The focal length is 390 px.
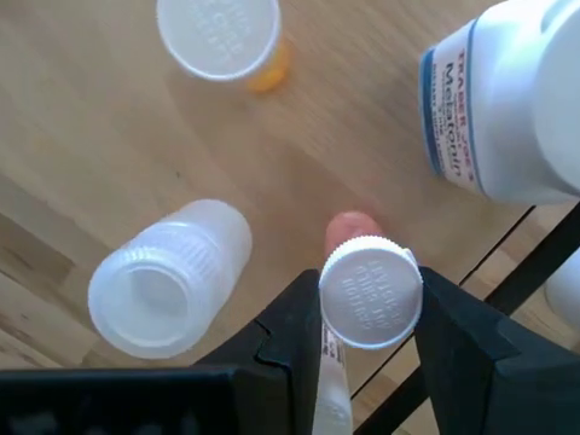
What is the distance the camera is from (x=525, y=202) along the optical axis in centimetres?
10.0

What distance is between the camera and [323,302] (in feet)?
0.29

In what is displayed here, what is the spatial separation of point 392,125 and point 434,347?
0.09m

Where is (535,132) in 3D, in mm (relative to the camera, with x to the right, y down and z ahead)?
(48, -17, 71)

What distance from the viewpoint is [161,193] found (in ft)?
0.52

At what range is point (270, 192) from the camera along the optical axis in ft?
0.51

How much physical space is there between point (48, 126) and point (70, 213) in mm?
33

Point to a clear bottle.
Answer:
(167, 278)

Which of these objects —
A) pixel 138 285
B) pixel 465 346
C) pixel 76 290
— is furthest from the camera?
pixel 76 290

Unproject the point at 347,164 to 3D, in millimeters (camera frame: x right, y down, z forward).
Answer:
(23, -20, 150)

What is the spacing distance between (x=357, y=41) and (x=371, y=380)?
14.1cm

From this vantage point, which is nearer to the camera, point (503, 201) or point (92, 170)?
point (503, 201)

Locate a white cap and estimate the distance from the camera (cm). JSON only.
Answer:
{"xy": [370, 294], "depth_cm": 8.8}

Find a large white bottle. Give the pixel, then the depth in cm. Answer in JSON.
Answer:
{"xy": [554, 97], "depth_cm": 6.8}

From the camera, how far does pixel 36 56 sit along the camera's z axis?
0.15m

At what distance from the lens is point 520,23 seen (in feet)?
0.26

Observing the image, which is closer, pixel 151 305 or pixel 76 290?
pixel 151 305

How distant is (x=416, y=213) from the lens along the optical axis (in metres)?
0.15

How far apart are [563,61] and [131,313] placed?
108 mm

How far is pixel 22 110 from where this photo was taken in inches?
6.05
